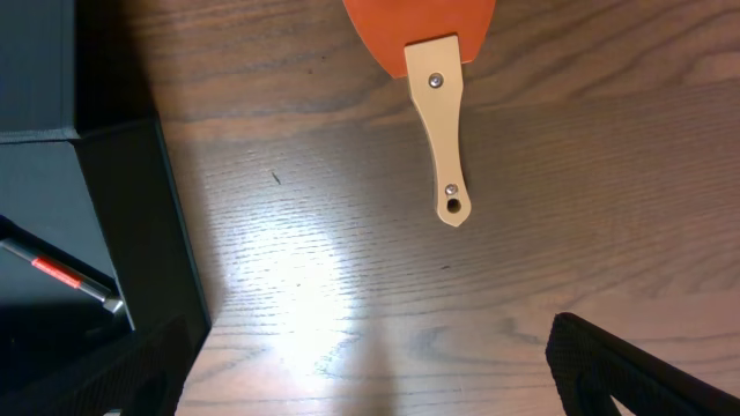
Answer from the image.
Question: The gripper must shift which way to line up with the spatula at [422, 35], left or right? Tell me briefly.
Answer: Right!

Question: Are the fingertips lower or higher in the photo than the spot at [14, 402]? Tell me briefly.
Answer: The fingertips are higher in the photo.

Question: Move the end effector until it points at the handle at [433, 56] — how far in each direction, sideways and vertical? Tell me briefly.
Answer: Correction is 4.0cm to the right and 6.0cm up.

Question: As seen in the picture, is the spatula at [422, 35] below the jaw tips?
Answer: No.

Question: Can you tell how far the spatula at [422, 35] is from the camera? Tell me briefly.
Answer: 22.9cm or so.

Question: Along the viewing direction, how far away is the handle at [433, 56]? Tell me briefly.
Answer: I'd say 23.2cm.

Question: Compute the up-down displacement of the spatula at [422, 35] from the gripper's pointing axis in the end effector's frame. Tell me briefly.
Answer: Roughly 7.2cm up.

